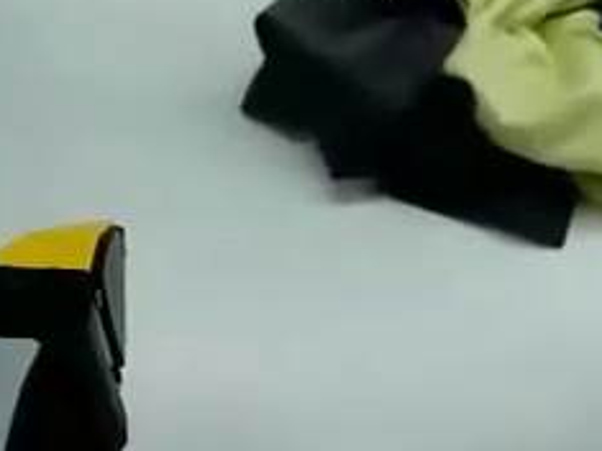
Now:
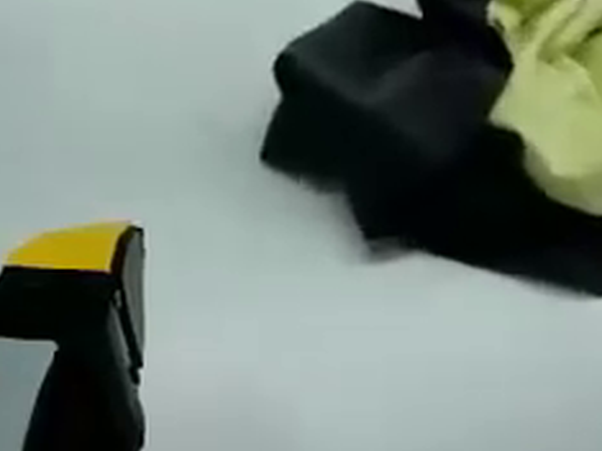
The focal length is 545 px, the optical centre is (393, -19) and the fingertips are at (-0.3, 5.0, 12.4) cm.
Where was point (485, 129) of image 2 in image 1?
[439, 78]
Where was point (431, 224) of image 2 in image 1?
[393, 169]
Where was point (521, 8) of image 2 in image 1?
out of view
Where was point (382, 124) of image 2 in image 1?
[350, 79]
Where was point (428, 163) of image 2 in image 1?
[390, 114]
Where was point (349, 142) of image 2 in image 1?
[317, 94]
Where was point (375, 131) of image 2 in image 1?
[342, 86]
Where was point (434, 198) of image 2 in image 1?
[395, 145]
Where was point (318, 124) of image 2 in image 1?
[292, 75]
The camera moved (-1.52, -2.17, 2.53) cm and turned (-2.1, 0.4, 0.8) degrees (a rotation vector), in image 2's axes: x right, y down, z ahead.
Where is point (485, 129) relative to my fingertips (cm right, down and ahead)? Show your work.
Same point in image 1: (439, 78)
Lens distortion: small
Corrected for the turn = (439, 78) rotated by (2.1, -0.4, -0.8) degrees = (436, 57)
Disparity in y = 57 - 129 = -72 px
Pixels from centre = 57 - (-19) = 76 px
Depth = (focal length * move down - pixels from centre * move ahead) / disparity = (545 * (-2.17) - 76 * 2.53) / (-72) = (-1182.65 - 192.28) / (-72) = -1374.93 / (-72) = 19.1 cm
Right of the camera ≈ 3.3 cm
Down from the camera ≈ 5.3 cm
From the fingertips = (right, down, depth) - fingertips = (3.3, 5.3, 19.1) - (-0.3, 5.0, 12.4) = (3.6, 0.3, 6.7) cm
Between the fingers? no
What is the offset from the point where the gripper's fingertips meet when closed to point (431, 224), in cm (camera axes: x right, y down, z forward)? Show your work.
Same point in image 1: (393, 169)
Lens distortion: too large to triangulate
Estimated depth ≈ 18.8 cm
Right of the camera ≈ 1.4 cm
Down from the camera ≈ 9.0 cm
From the fingertips = (right, down, depth) - fingertips = (1.4, 9.0, 18.8) - (-0.3, 5.0, 12.4) = (1.7, 4.0, 6.4) cm
Between the fingers? no
